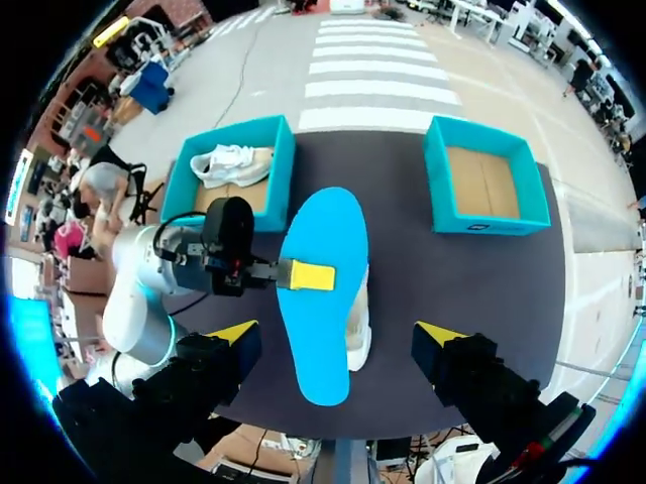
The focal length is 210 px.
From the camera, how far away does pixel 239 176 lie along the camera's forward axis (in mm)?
551

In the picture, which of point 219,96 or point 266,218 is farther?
point 219,96

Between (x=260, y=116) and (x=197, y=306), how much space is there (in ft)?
5.709

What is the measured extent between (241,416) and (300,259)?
676mm

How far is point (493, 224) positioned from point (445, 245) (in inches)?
5.89

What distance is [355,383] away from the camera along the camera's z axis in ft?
1.613

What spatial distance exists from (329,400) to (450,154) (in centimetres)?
70.8

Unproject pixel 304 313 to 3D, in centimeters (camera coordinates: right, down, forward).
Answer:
(-3.2, 6.3, 19.8)

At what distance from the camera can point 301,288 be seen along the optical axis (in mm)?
190

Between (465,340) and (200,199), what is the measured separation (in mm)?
778

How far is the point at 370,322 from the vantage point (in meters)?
0.517

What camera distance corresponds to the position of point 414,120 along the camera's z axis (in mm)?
1424

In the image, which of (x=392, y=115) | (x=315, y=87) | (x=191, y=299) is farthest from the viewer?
(x=315, y=87)

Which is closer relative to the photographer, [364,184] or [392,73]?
[364,184]

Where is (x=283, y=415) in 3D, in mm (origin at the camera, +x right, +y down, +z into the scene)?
(-164, 510, 482)

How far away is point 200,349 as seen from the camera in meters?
0.063

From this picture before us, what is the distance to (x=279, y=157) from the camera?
47.5cm

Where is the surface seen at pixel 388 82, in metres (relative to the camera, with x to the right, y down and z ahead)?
(0.483, -1.575, 1.520)

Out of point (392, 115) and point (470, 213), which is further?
point (392, 115)

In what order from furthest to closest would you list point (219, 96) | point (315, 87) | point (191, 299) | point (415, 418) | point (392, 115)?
point (219, 96)
point (315, 87)
point (392, 115)
point (191, 299)
point (415, 418)

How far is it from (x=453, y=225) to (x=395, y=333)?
0.312 metres

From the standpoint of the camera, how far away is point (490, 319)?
48.9 cm

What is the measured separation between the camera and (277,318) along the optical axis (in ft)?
1.755
